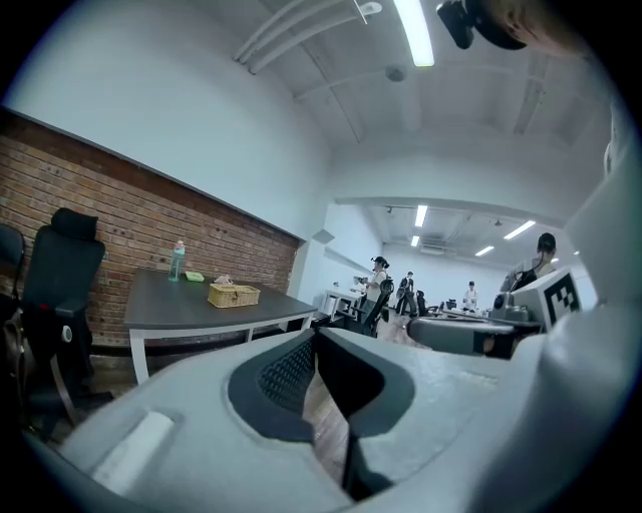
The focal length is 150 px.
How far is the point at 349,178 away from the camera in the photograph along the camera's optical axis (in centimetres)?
205.3

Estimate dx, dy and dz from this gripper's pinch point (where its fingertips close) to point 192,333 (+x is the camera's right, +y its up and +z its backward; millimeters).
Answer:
(-515, -266, -351)

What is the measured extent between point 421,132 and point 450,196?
1.14 meters

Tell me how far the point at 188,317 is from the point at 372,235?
503.2 centimetres

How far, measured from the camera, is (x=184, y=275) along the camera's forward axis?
98.4 centimetres

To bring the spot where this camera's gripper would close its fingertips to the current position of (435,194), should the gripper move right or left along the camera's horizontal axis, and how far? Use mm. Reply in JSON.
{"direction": "right", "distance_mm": 1328}

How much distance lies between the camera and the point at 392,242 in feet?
18.97

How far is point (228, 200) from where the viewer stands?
3.683 feet

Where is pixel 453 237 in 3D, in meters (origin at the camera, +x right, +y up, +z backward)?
(4.881, 0.581, -4.367)

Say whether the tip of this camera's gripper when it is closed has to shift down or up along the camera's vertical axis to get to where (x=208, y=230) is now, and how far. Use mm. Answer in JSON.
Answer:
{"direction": "up", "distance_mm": 254}

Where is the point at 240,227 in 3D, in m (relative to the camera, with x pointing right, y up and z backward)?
(-0.776, 0.260, -1.394)

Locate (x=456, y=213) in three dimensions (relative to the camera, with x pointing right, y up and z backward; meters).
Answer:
(3.627, 1.055, -3.078)

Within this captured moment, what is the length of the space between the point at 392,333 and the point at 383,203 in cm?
291.0

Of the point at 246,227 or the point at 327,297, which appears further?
the point at 327,297

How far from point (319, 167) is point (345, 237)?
1.55m

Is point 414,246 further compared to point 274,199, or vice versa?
point 414,246

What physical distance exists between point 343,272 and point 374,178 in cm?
222.6

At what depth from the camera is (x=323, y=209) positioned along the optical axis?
81.03 inches

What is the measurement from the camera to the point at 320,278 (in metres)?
2.64

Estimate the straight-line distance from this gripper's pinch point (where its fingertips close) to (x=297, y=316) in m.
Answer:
1.01

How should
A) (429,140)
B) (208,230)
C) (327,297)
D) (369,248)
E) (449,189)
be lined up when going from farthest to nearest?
(369,248) > (327,297) > (429,140) > (449,189) > (208,230)

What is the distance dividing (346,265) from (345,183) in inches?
81.16

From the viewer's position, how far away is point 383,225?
504.9 centimetres

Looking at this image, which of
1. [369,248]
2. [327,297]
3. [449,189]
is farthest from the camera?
[369,248]

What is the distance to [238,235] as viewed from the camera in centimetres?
138.6

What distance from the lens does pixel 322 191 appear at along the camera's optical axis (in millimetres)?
2184
